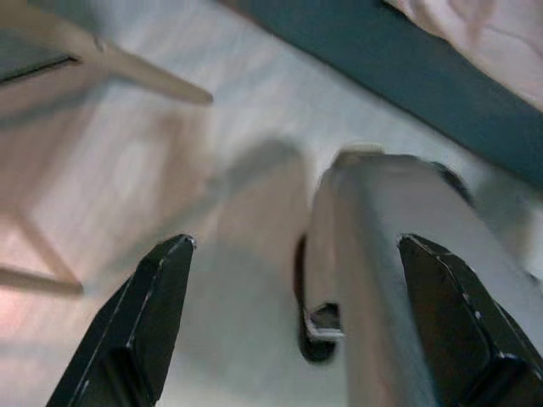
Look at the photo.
From this vantage point, how far off is the floor at 127,161? (in meters) Tell me briefly. Answer: Approximately 0.574 meters.
From this vantage point, how far off is point 237,216? (in meters) Tell me briefly. Answer: Approximately 0.564 meters.
From this vantage point, how far off is point 232,393? (in meters) Tell me briefly. Answer: Approximately 0.554 meters.
From this vantage point, how far off is point 394,130? (in meters) Tell me briefly. Answer: Approximately 0.542 meters.
From this vantage point, how far off is point 90,164? (in meters) Tell me briefly. Answer: Approximately 0.575 meters.
From this vantage point, how far off is point 187,197? (in meters) Tell me briefly. Answer: Approximately 0.569 meters.
At what distance from the camera does point 364,128 appear? (in meters) Tell me briefly. Answer: The depth is 0.543 meters.
